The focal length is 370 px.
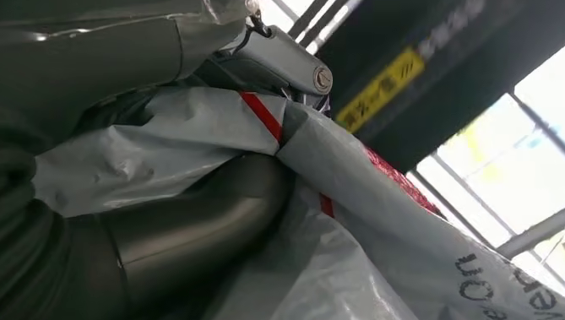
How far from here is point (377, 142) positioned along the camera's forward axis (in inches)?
13.43

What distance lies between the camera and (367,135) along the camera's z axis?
34.3cm

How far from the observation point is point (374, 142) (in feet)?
1.123

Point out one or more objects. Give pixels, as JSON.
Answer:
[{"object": "grey film", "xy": [195, 135]}]

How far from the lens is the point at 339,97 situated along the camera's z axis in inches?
13.45
